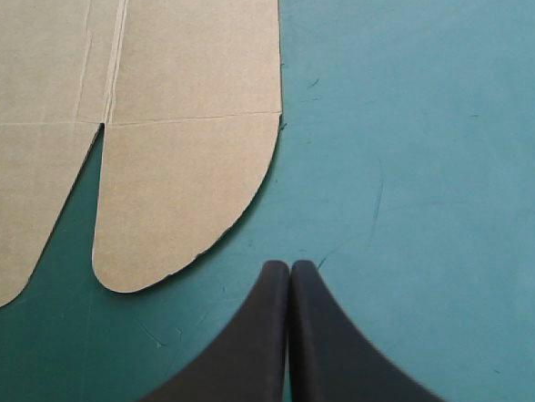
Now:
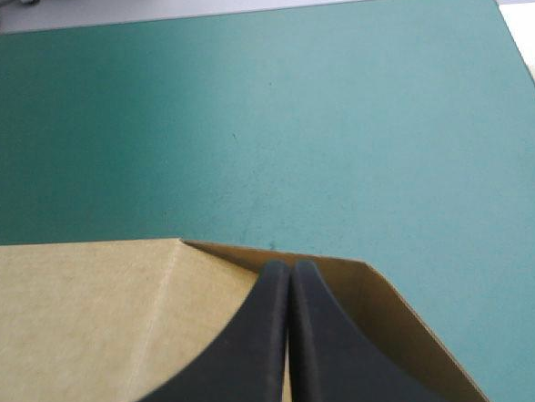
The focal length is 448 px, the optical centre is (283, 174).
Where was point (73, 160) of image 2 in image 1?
out of view
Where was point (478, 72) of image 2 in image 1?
out of view
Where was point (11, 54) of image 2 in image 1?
out of view
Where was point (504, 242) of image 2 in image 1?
out of view
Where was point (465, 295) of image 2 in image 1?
out of view
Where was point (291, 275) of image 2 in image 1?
on the gripper
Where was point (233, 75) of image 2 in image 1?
out of view
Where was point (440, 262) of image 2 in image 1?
out of view
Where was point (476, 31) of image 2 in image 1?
out of view
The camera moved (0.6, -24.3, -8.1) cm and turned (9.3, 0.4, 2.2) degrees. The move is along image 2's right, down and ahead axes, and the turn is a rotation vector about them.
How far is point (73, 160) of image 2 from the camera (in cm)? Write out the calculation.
Match in image 1: out of view, so can't triangulate
Depth ≈ 52.1 cm
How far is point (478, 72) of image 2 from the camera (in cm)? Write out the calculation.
Match in image 1: out of view, so can't triangulate
Depth ≈ 54.5 cm
